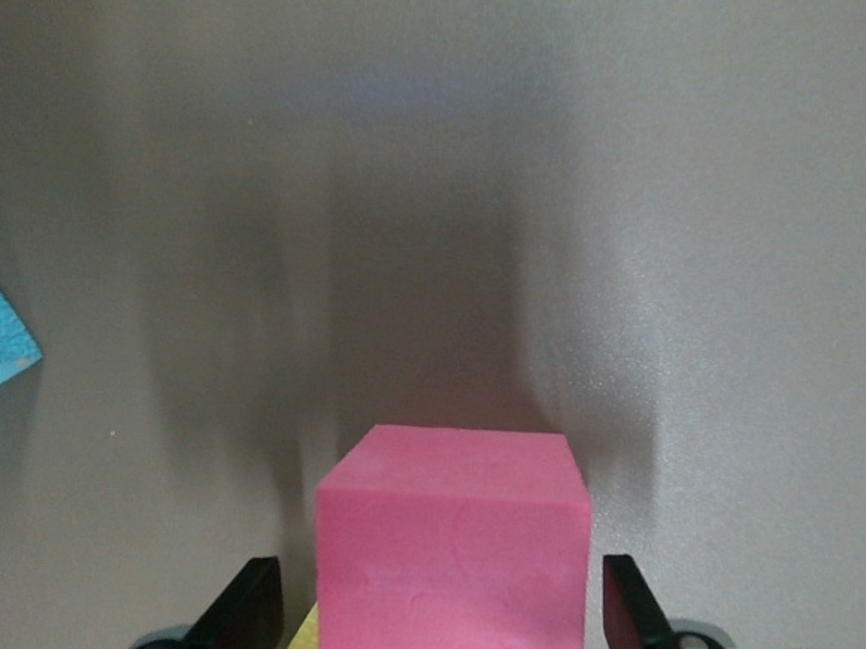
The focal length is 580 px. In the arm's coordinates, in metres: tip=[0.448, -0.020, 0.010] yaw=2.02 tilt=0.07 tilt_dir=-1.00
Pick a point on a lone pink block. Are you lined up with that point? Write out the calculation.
Lone pink block: pixel (448, 582)
Going straight down, the gripper lands at: (443, 570)
Error right in the image ≈ 0.007 m
Error up in the image ≈ 0.017 m (measured parallel to the ground, though from here the point appears below the landing spot)
Image right, in the arm's axes = (cos(yaw), sin(yaw)) = (cos(2.02), sin(2.02)) = (-0.434, 0.901)
Image up, in the arm's axes = (-sin(yaw), cos(yaw)) = (-0.901, -0.434)
Move = error right × image right + error up × image up = 0.007 × (-0.434, 0.901) + 0.017 × (-0.901, -0.434) = (-0.018, -0.001) m
Target = tip + move = (0.448, -0.020) + (-0.018, -0.001) = (0.430, -0.021) m
Distance to move = √((-0.018)² + (-0.001)²) = 0.018 m
Lined up (within 0.02 m)? 0.018 < 0.02, so yes
